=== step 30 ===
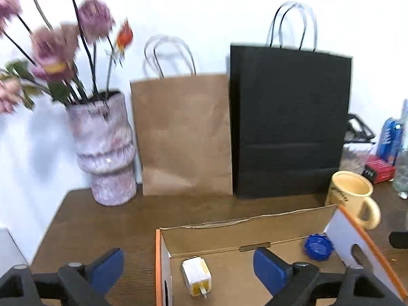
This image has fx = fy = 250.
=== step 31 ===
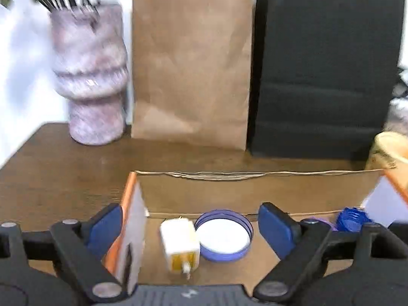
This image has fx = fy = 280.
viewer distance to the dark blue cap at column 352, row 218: 30.9 cm
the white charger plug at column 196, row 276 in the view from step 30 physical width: 3.8 cm
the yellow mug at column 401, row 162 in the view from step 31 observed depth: 33.3 cm
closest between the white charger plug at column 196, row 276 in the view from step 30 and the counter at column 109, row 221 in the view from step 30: the white charger plug
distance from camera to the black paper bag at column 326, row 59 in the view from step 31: 39.9 cm
